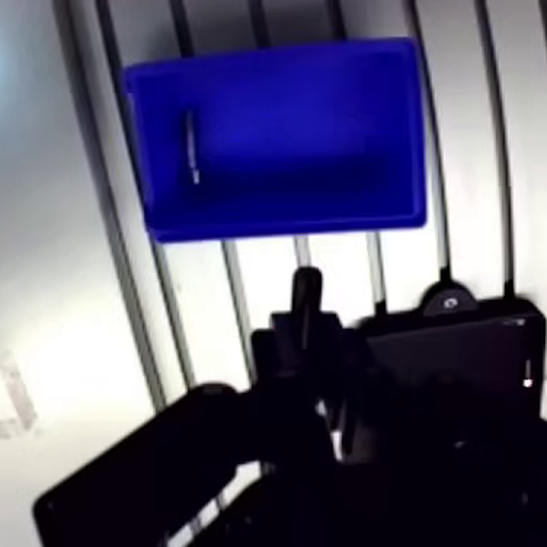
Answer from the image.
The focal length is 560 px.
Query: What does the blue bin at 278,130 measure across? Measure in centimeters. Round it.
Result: 10 centimeters
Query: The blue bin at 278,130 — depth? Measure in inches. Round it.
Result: 14 inches
